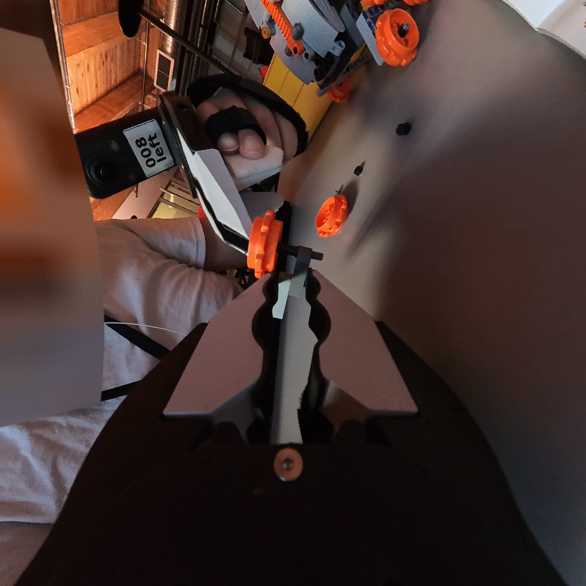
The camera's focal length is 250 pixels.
Find the distance between the point at (x=498, y=136) and the part-built model at (x=333, y=41). I need it in cm. Digits only.
Answer:
19.1
Between the loose orange wheel at (x=331, y=215) and the point at (x=263, y=61), how far is it (cm)? Digits only.
Answer:
202.8
The point at (x=238, y=160) is how far from the camera (cm)? Digits only.
Answer:
16.1
I need to know which is nearer the camera, the part-built model at (x=333, y=41) or the black axle at (x=293, y=249).
Answer:
black axle
